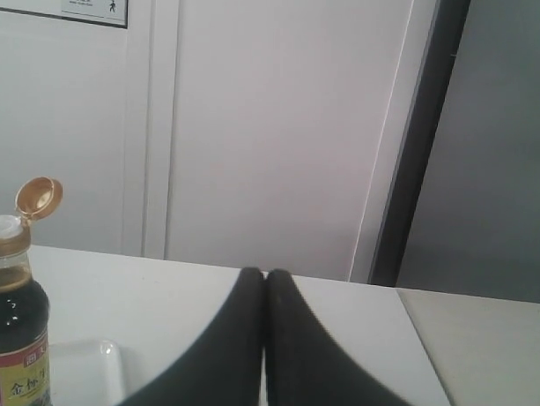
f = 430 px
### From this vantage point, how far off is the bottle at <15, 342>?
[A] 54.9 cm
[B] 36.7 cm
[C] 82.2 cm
[B] 36.7 cm

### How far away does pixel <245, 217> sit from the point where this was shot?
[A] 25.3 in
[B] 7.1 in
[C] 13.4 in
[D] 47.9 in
[D] 47.9 in

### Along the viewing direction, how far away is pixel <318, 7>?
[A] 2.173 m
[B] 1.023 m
[B] 1.023 m

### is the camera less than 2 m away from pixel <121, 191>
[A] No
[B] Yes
[B] Yes

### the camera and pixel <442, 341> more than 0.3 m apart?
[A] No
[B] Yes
[B] Yes

